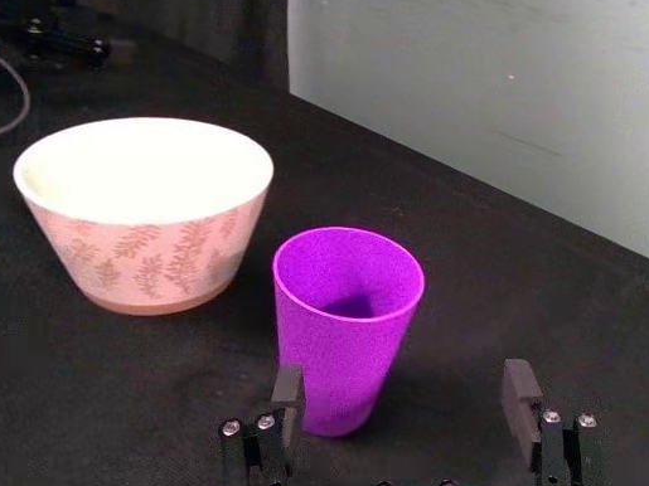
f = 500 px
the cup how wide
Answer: Approx. 56 mm
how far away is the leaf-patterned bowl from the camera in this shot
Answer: Approx. 337 mm
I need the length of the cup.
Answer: Approx. 94 mm
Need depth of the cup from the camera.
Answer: Approx. 189 mm
